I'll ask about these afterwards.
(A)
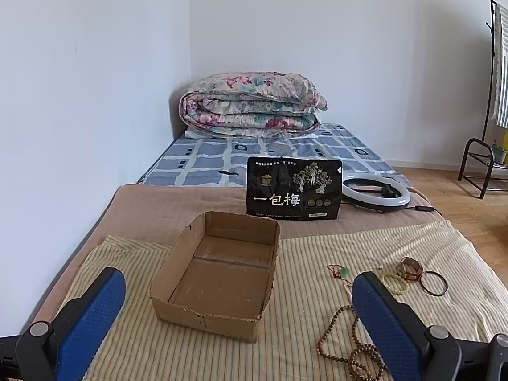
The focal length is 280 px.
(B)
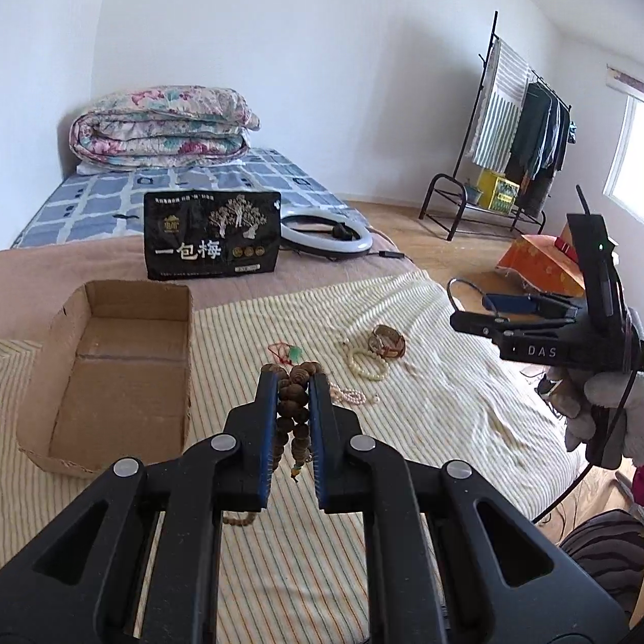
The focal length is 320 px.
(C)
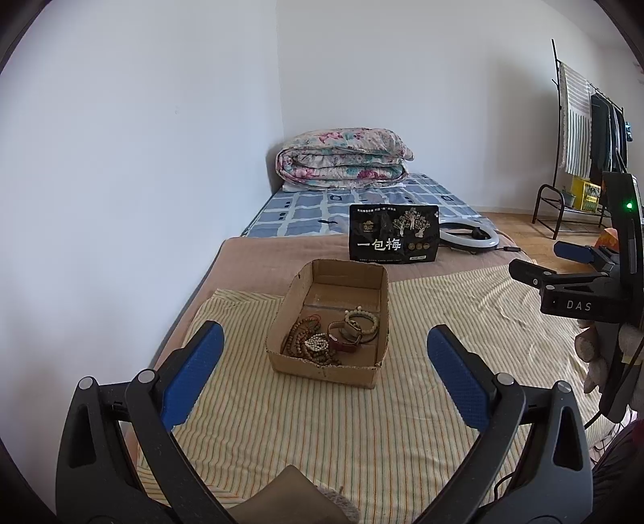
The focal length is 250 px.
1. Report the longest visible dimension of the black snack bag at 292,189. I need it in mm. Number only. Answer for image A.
238
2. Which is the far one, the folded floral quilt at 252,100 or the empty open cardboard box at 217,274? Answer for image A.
folded floral quilt
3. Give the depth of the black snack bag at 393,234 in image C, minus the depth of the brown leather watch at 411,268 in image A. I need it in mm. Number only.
130
